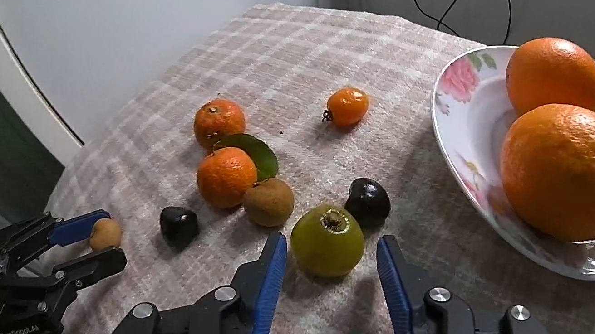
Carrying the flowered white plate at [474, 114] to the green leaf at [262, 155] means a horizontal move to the left in the frame.
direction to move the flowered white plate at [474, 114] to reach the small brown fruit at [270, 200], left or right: left
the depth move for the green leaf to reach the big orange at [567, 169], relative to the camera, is closer
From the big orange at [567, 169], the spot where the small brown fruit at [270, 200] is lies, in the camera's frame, 11.6 centimetres to the left, 1.6 centimetres down and 6.6 centimetres forward.
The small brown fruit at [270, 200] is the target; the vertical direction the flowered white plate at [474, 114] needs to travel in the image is down.
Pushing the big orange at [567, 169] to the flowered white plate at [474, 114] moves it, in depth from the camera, farther
